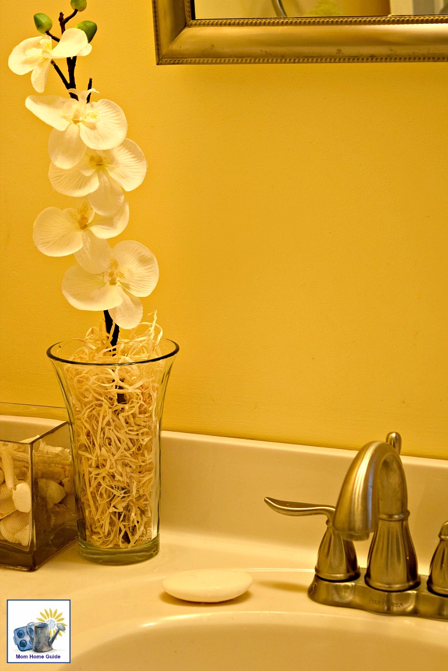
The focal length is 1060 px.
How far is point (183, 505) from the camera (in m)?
1.105
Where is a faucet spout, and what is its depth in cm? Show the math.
Location: (379, 515)
Opposite edges: (368, 444), (390, 590)
Size in the image = √((390 - 368)² + (590 - 444)²) = 148 px
Physical size ≈ 13.1 cm
Distance from the camera = focal length × physical size / size in the image = 1060 × 13.1 / 148 = 93.8 cm
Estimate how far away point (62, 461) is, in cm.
106.2
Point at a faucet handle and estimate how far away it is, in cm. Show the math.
Location: (330, 544)
Opposite edges: (269, 497), (355, 578)
Size in the image = √((355 - 269)² + (578 - 497)²) = 118 px
Physical size ≈ 10.8 cm
Distance from the camera = focal length × physical size / size in the image = 1060 × 10.8 / 118 = 97.0 cm
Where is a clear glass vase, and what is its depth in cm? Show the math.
Location: (115, 447)
Opposite edges: (112, 352), (119, 562)
Size in the image = √((119 - 112)² + (562 - 352)²) = 210 px
Physical size ≈ 20.0 cm
Distance from the camera = focal length × physical size / size in the image = 1060 × 20.0 / 210 = 101.0 cm
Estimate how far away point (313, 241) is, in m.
1.037
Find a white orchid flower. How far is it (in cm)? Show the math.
Location: (79, 124)
Opposite edges: (26, 106), (125, 132)
Size in the image = √((125 - 26)² + (132 - 106)²) = 102 px
Physical size ≈ 9.1 cm
Distance from the camera = focal length × physical size / size in the image = 1060 × 9.1 / 102 = 94.6 cm
